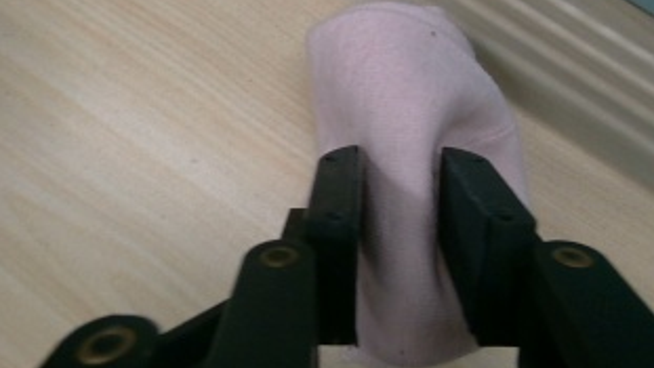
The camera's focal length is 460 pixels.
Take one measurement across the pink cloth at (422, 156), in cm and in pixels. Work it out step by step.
Physical size ≈ 8.5 cm
Edges: (392, 4), (461, 354)
Size in the image = √((461 - 392)² + (354 - 4)²) = 357 px
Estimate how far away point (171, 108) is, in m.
0.159
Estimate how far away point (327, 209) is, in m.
0.077
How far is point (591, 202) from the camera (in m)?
0.145
